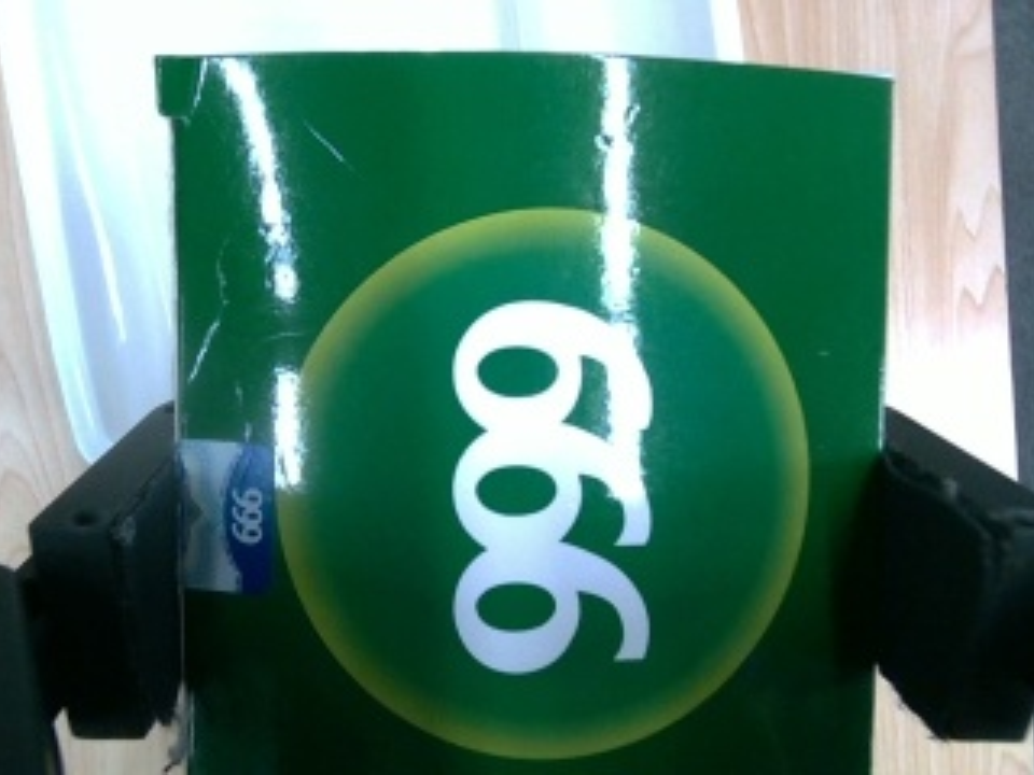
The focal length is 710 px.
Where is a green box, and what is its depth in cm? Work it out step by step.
Location: (531, 253)
Edge pixels: (179, 413), (877, 413)
Span in pixels = 877 - 179 = 698 px
Physical span: about 7.6 cm
Depth = focal length * physical span / span in pixels = 710 * 7.6 / 698 = 7.7 cm
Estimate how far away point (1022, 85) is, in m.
1.088
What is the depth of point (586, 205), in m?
0.072
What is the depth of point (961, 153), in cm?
35.2
